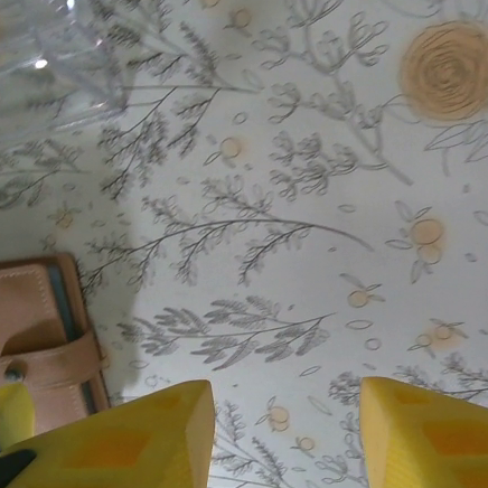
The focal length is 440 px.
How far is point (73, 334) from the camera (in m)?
0.217
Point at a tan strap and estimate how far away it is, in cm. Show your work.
Position in the image: (71, 363)
Edges: (43, 350), (54, 388)
Size in the image = sqrt((54 - 43)^2 + (388 - 350)^2) = 40 px
Actual size: about 2.0 cm
Distance from the camera = focal length * actual size / size in the image = 440 * 2.0 / 40 = 22.0 cm
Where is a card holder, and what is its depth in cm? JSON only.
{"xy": [11, 318], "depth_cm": 21.0}
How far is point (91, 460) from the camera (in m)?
0.068
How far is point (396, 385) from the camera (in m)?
0.085
